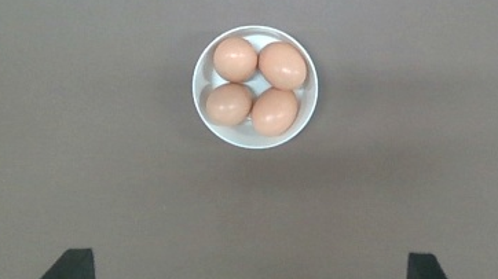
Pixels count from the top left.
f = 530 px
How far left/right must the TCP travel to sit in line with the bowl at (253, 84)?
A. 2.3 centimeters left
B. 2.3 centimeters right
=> A. 2.3 centimeters left
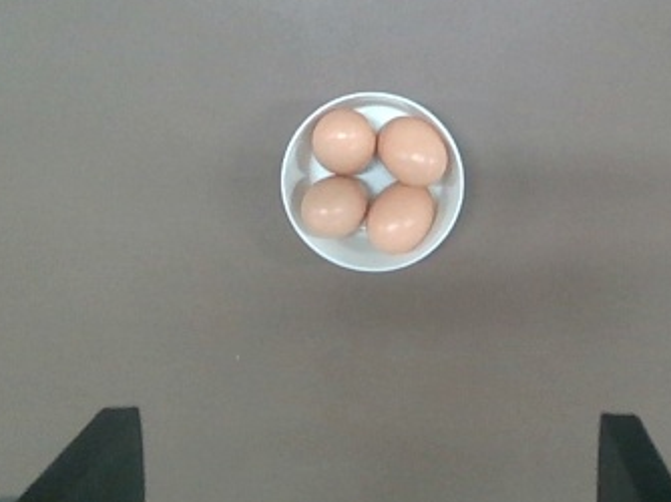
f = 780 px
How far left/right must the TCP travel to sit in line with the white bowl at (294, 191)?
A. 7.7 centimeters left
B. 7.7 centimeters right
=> A. 7.7 centimeters left
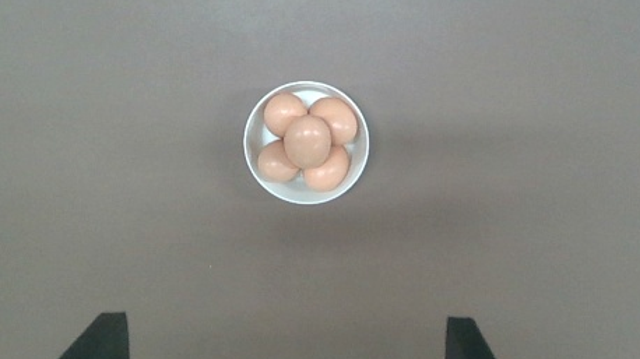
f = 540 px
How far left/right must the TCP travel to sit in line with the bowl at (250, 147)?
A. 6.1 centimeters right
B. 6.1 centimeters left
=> B. 6.1 centimeters left
